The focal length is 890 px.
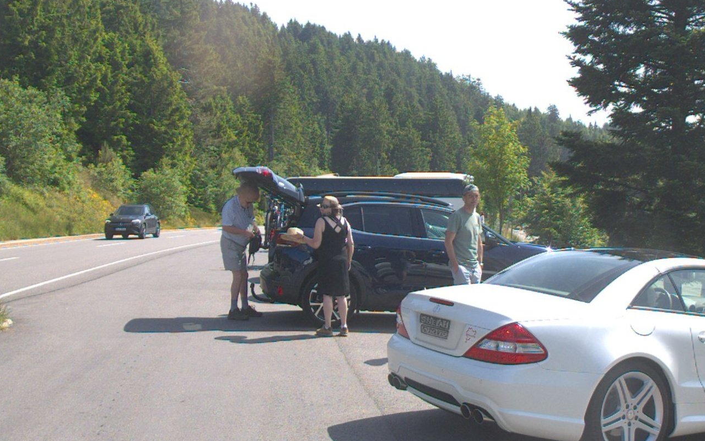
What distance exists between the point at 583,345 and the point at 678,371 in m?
0.71

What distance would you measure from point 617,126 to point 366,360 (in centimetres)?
1244

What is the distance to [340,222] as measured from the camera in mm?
10499

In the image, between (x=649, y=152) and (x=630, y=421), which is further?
(x=649, y=152)

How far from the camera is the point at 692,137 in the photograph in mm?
18678

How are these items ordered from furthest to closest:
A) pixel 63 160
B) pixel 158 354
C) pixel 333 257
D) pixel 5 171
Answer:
1. pixel 63 160
2. pixel 5 171
3. pixel 333 257
4. pixel 158 354

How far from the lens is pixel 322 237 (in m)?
10.5

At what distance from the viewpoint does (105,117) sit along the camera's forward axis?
7734 centimetres

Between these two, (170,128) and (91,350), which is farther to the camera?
(170,128)

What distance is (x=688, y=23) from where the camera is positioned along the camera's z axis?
2057 cm

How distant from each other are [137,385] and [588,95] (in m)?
16.8

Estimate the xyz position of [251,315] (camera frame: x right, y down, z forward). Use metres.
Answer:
(-1.39, 1.24, 12.27)

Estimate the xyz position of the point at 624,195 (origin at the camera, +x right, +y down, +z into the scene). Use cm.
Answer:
(632, -55, 2055)

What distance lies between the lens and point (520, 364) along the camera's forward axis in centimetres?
539

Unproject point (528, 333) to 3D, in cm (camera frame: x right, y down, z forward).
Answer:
(106, 65, 535)

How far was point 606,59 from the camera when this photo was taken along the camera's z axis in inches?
780

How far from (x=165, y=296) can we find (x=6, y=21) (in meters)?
47.2

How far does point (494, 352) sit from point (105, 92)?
75.0 metres

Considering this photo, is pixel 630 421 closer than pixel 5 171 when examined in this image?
Yes

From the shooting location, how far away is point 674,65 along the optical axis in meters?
18.6

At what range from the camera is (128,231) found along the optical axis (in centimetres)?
4301

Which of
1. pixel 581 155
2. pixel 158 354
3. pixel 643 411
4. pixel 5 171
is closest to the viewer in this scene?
pixel 643 411

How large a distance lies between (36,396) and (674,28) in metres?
16.6
